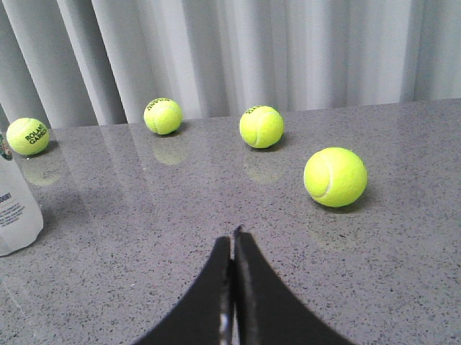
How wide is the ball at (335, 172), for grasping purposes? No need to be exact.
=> About 6 cm.
